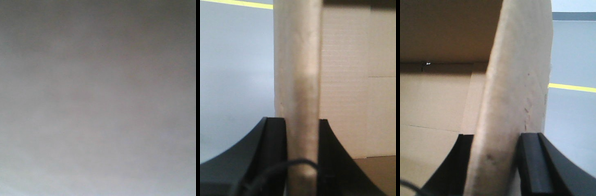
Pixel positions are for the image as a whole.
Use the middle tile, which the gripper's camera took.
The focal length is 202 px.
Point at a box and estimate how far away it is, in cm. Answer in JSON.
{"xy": [369, 81], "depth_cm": 32.2}
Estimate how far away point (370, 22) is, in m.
0.317
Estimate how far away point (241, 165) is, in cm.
6.7
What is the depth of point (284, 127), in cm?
10.7
